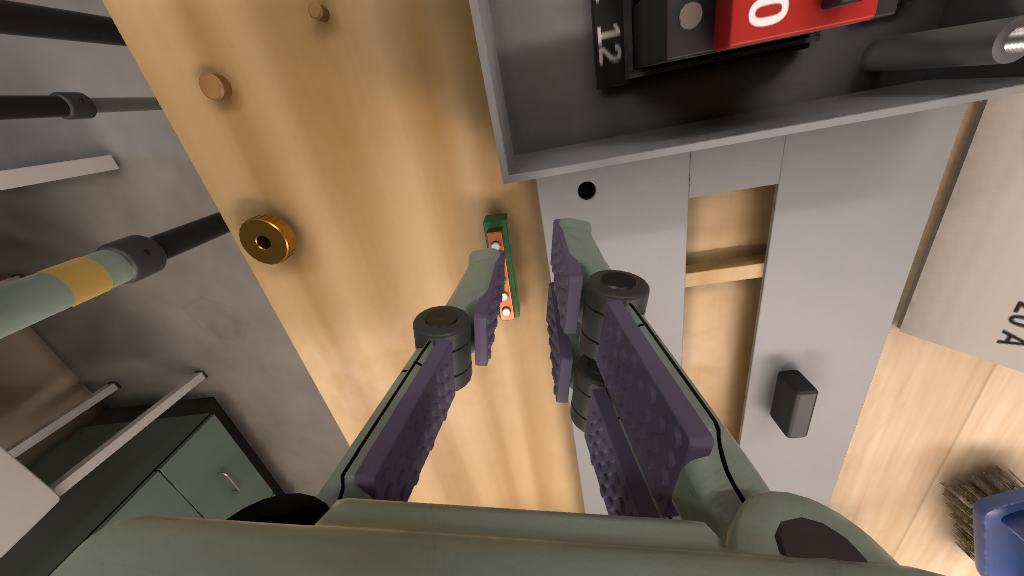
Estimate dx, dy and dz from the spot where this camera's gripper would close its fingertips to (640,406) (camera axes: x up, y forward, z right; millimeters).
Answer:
(-19, -65, 18)

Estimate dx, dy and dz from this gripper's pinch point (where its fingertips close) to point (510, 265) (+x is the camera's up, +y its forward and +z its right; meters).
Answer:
(0.016, 0.098, -0.006)

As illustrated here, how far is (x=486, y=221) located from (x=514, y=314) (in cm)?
6.2

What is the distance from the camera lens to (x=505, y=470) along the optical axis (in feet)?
1.119

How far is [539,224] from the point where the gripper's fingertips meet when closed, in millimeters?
108

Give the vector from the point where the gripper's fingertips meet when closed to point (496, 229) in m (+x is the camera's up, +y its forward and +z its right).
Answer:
(0.036, 0.083, -0.014)

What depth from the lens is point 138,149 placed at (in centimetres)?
108.2

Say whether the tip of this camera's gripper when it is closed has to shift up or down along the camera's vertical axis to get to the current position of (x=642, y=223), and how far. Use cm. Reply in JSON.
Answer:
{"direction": "up", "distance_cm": 3.9}

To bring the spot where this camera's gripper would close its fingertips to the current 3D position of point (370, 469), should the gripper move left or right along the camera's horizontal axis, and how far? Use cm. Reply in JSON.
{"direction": "left", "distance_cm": 2.8}

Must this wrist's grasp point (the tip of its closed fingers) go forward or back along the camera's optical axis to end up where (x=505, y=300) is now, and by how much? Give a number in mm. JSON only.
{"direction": "forward", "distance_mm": 96}

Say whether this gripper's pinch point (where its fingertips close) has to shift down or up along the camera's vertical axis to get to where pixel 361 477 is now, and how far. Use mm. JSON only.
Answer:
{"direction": "down", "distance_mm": 28}

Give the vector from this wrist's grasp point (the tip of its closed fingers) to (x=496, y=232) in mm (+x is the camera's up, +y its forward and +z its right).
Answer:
(33, 79, -14)

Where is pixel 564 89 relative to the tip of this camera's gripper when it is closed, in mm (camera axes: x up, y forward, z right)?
(104, 59, 22)

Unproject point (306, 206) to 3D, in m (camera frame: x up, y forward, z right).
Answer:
(0.051, 0.231, -0.129)

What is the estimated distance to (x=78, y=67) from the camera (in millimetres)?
987

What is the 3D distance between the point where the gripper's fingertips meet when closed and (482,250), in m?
0.024

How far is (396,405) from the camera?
71mm

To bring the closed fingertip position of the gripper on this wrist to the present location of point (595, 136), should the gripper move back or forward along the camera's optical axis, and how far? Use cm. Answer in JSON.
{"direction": "forward", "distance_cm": 6.9}
